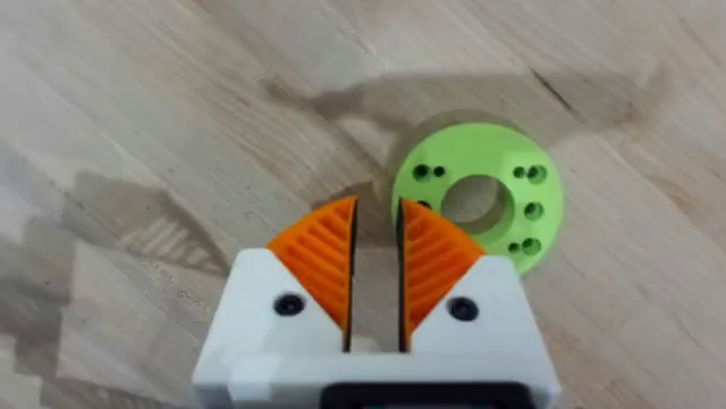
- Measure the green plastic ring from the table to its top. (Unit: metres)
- 0.021 m
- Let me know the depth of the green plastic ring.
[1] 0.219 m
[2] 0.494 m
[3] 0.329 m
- 1
